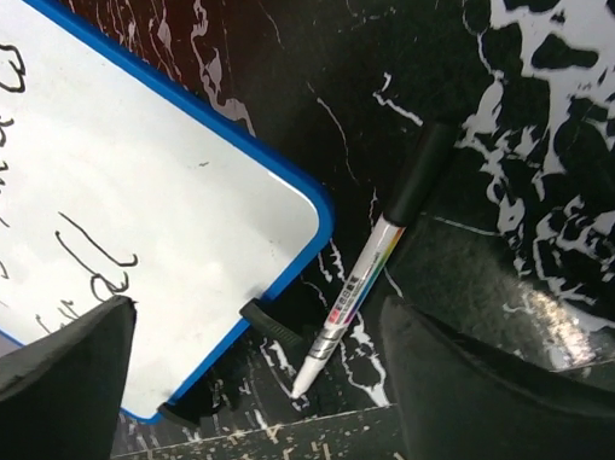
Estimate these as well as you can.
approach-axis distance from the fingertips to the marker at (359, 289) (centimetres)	3.8
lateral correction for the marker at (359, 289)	right
